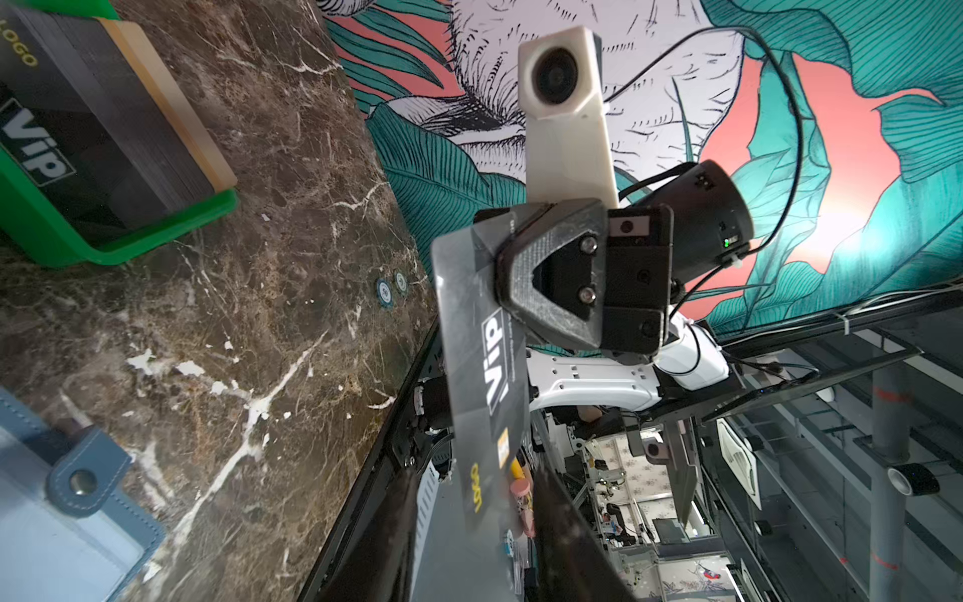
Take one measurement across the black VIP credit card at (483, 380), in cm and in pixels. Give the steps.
True size ≈ 8.4 cm
Edge pixels: (474, 224), (491, 505)
Apparent size = √((491 − 474)² + (505 − 224)²) = 282 px
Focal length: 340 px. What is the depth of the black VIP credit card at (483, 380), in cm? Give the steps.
Depth = focal length × true size ÷ apparent size = 340 × 8.4 ÷ 282 = 10.1 cm
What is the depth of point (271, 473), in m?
0.23
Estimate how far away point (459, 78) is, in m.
0.59
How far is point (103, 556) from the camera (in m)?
0.14
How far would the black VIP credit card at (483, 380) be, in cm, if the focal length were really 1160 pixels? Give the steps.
Depth = focal length × true size ÷ apparent size = 1160 × 8.4 ÷ 282 = 34.6 cm
